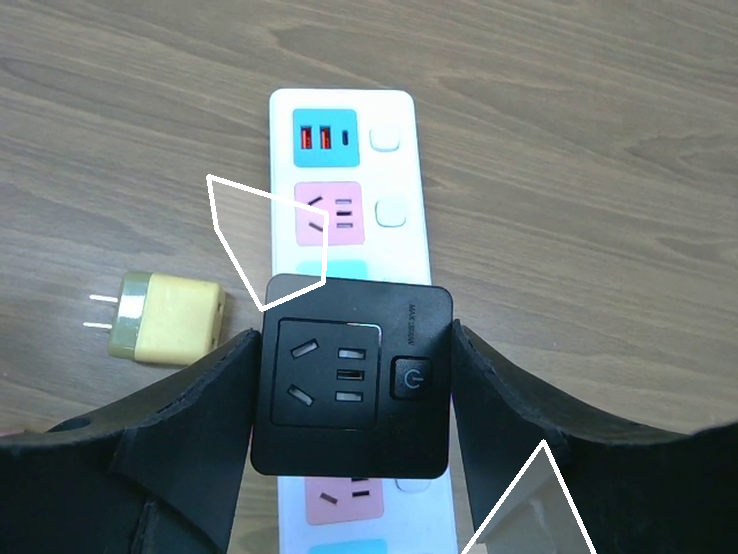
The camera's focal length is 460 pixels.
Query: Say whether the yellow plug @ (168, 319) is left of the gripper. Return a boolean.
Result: True
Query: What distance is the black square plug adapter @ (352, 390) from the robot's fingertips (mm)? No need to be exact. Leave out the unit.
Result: 21
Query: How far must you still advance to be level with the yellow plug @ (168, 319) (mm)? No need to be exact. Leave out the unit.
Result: 40
